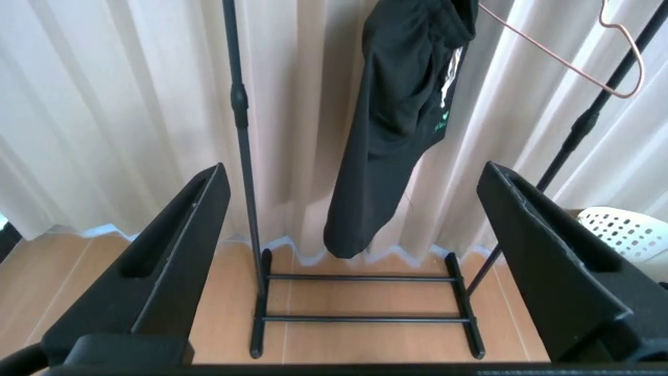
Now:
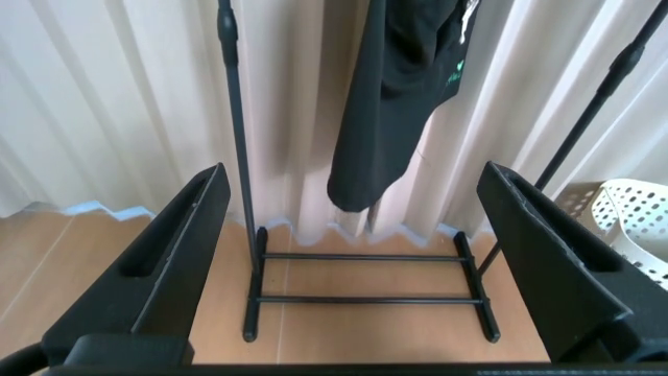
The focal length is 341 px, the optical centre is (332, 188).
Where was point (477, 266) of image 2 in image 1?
[466, 286]
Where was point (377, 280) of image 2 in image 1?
[373, 299]
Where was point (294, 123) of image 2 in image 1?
[296, 160]
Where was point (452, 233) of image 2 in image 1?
[443, 254]
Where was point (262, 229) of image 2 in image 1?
[267, 250]
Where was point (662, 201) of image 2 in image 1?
[637, 227]
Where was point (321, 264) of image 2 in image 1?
[321, 284]
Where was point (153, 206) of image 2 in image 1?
hidden
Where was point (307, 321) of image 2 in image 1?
[308, 338]
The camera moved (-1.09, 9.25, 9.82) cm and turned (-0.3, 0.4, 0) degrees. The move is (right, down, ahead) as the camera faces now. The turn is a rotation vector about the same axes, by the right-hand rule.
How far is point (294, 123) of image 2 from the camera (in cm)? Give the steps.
In image 1: (296, 160)
Lens distortion: small
With the camera's turn undone = (296, 160) rotated by (0.3, -0.4, 0) degrees = (294, 158)
Parallax in y = 158 − 123 = 35 px
Pixels from centre = 158 − 188 = -30 px
Depth = (focal length × move down − pixels from centre × move ahead) ÷ parallax = (341 × 9.25 − (-30) × 9.82) ÷ 35 = (3154.25 − (-294.6)) ÷ 35 = 3448.85 ÷ 35 = 98.5 cm
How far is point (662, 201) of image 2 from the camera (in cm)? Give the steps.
In image 1: (637, 227)
Lens distortion: small
With the camera's turn undone = (637, 227) rotated by (0.3, -0.4, 0) degrees = (633, 225)
Parallax in x = 633 − 662 = -29 px
Pixels from centre = 633 − 332 = 301 px
Depth = (focal length × move right − pixels from centre × move ahead) ÷ parallax = (341 × (-1.09) − 301 × 9.82) ÷ (-29) = (-371.69 − 2955.82) ÷ (-29) = -3327.51 ÷ (-29) = 114.7 cm
